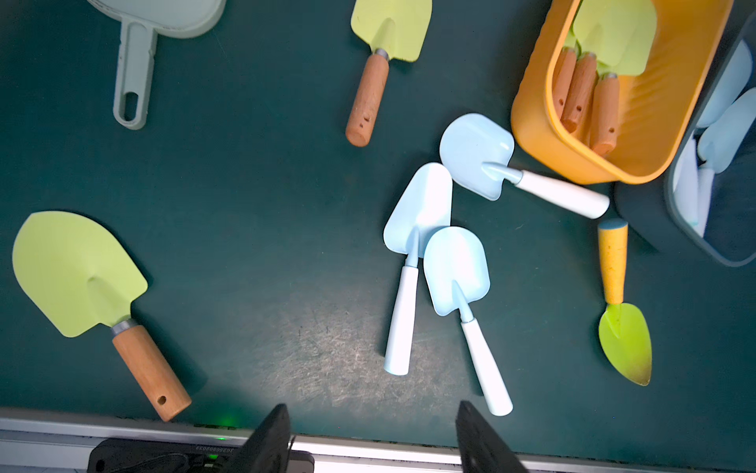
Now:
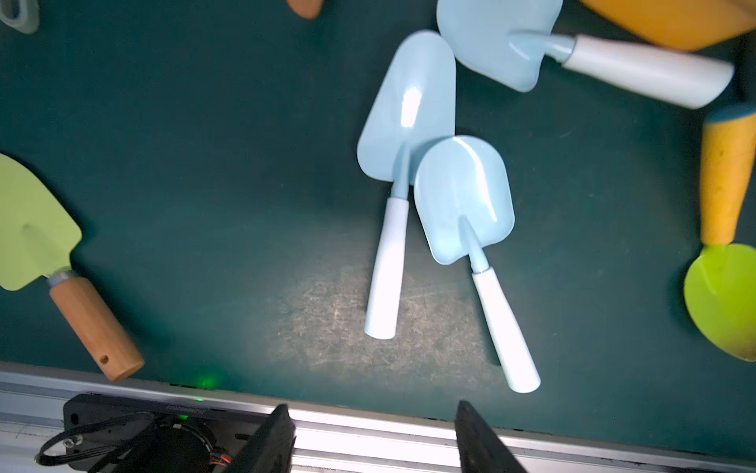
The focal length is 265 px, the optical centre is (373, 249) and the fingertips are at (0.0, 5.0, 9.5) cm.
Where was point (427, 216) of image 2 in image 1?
[431, 280]
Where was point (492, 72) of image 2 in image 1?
[474, 188]
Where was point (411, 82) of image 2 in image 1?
[424, 191]
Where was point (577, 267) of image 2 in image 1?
[531, 318]
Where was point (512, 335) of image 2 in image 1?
[491, 370]
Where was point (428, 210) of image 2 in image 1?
[432, 276]
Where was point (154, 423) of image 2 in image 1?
[188, 463]
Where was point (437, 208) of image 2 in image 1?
[438, 274]
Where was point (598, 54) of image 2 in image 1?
[536, 182]
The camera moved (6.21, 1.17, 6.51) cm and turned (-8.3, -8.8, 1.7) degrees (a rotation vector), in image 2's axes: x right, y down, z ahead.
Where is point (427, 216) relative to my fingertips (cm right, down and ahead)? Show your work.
Match in image 1: (431, 280)
Lens distortion: small
With the camera's turn undone = (431, 280) rotated by (8.3, 8.8, -1.7) degrees = (475, 240)
Disparity in x = 475 - 427 = 48 px
Pixels from centre = 475 - 373 = 102 px
Depth = (focal length · move right - pixels from centre · move ahead) / disparity = (265 · 6.21 - 102 · 6.51) / 48 = (1645.65 - 664.02) / 48 = 981.63 / 48 = 20.5 cm
Right of the camera ≈ 4.1 cm
Down from the camera ≈ -2.4 cm
Offset = (right, down, depth) - fingertips = (4.1, -2.4, 20.5) - (0.0, 5.0, 9.5) = (4.1, -7.4, 11.0) cm
Would the fingertips close on that exact spot? no
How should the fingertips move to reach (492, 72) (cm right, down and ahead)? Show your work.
Match in image 1: (474, 188)
Lens distortion: small, but non-square pixels can throw off triangulation
Depth by eye ≈ 18.9 cm
Right of the camera ≈ 8.5 cm
Down from the camera ≈ -11.9 cm
Offset = (right, down, depth) - fingertips = (8.5, -11.9, 18.9) - (0.0, 5.0, 9.5) = (8.5, -16.9, 9.4) cm
Would the fingertips close on that exact spot? no
